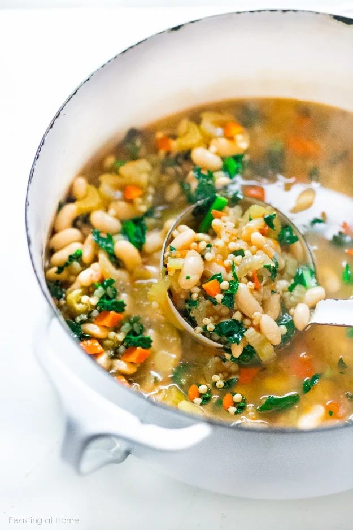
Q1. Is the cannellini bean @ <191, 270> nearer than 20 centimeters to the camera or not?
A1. no

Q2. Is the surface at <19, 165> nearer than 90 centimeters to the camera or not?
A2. yes

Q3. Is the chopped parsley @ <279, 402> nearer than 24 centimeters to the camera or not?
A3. no

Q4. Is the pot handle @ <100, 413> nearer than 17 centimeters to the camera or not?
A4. no

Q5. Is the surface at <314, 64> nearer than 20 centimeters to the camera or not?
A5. no

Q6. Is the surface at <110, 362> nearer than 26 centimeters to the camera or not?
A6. no

